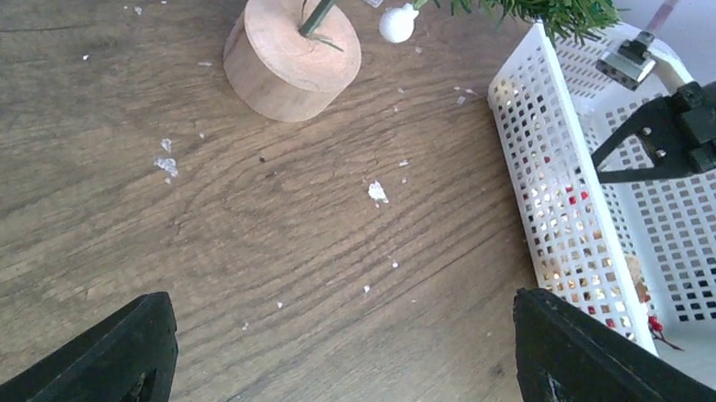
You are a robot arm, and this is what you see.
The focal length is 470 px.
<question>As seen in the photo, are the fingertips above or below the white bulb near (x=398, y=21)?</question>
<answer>Below.</answer>
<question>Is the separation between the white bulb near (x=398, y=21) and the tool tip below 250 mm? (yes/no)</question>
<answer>Yes.</answer>
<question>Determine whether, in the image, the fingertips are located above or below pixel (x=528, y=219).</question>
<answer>Below.</answer>
